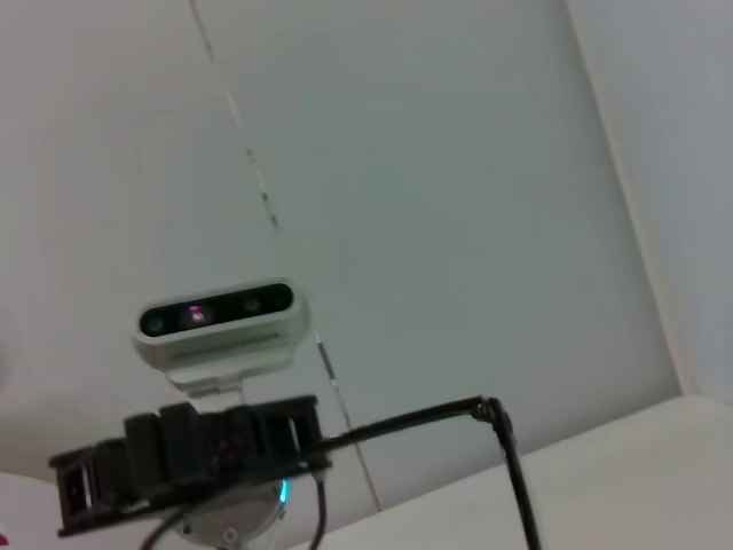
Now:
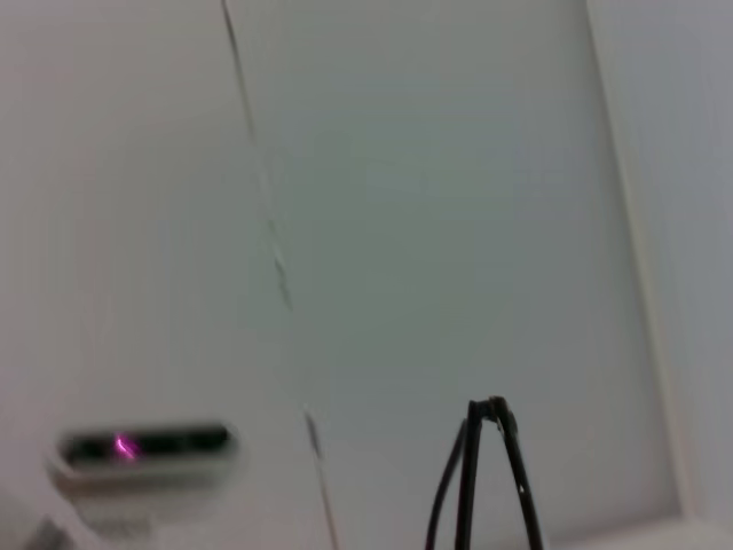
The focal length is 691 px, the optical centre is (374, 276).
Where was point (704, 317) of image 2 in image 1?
[680, 210]
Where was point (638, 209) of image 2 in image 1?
[609, 113]
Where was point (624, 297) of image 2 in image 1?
[604, 200]
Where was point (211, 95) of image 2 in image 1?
[180, 59]
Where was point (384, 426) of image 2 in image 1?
[392, 353]
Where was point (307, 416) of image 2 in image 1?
[319, 353]
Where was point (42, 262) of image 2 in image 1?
[48, 244]
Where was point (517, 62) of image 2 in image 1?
out of view
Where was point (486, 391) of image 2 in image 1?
[483, 307]
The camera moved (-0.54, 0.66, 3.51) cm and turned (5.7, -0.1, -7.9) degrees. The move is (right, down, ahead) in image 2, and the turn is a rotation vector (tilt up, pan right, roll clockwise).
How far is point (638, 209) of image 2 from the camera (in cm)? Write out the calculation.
In image 1: (609, 113)
Lens distortion: small
Corrected for the turn = (609, 113) rotated by (-5.7, 0.1, 7.9) degrees = (622, 217)
Shift in x = 622 − 638 = -16 px
Pixels from centre = 622 − 374 = 248 px
Depth = (focal length × move right − pixels from centre × move ahead) / shift = (691 × (-0.54) − 248 × 3.51) / (-16) = (-373.14 − 870.48) / (-16) = -1243.62 / (-16) = 77.7 cm
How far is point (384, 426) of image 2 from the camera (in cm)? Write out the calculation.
In image 1: (392, 353)
Lens distortion: small
Corrected for the turn = (392, 353) rotated by (-5.7, 0.1, 7.9) degrees = (378, 425)
Shift in x = 378 − 384 = -6 px, too small to triangulate
Depth ≈ 73.9 cm
